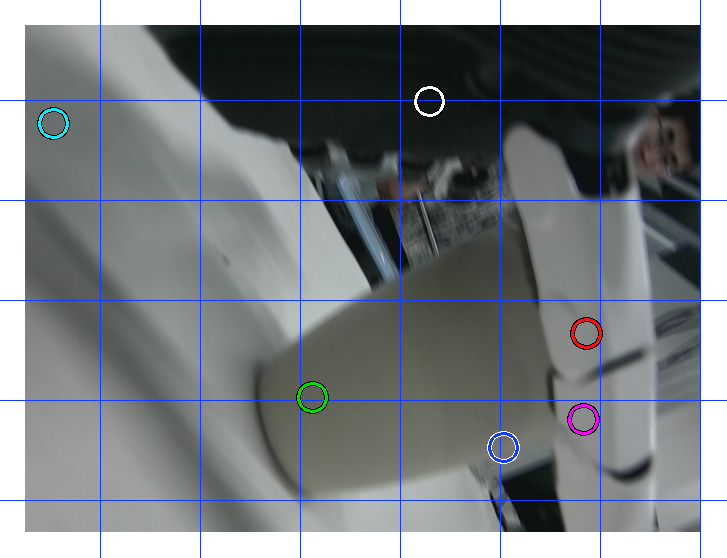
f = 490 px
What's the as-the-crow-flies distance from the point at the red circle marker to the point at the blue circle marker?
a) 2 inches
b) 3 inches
b
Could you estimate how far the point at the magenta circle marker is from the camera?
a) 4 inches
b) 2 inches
a
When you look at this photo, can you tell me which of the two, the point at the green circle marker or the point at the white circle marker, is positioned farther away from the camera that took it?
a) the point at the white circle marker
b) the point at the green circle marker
b
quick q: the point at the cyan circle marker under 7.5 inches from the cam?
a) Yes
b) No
a
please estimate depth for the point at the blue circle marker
6 inches.
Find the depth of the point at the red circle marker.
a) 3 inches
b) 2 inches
a
